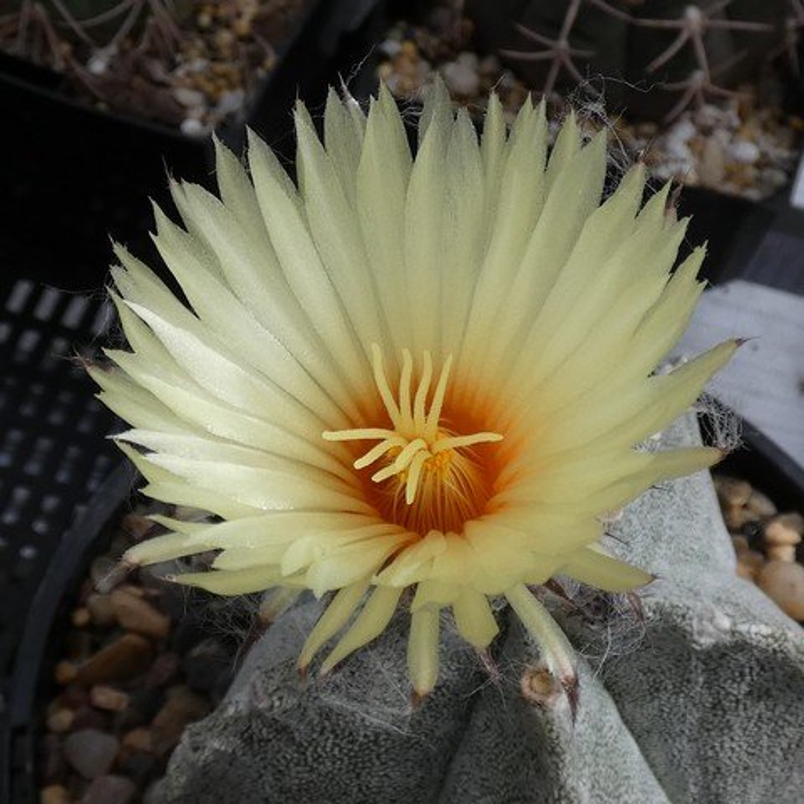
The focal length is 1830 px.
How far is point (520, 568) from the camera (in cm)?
16.2
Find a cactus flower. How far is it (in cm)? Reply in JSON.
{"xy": [409, 372], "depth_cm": 18.9}
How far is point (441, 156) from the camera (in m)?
0.18
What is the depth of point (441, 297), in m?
0.19
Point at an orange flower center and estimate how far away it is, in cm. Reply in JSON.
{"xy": [422, 454], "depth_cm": 18.4}
